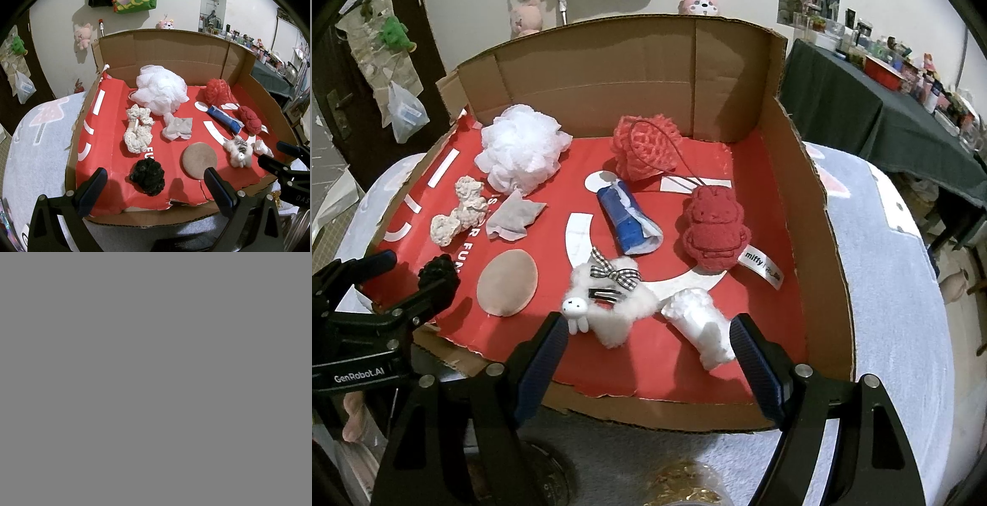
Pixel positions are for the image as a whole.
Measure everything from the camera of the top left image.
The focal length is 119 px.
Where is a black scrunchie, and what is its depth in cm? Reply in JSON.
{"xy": [148, 175], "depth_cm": 12.3}
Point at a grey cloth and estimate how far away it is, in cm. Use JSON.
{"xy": [177, 128], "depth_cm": 17.7}
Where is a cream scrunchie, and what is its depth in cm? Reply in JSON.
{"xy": [137, 132], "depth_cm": 15.6}
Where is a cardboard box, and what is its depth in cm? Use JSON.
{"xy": [166, 56], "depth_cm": 20.7}
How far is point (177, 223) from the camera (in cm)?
8.6
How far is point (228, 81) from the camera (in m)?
0.259
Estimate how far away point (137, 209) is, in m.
0.123
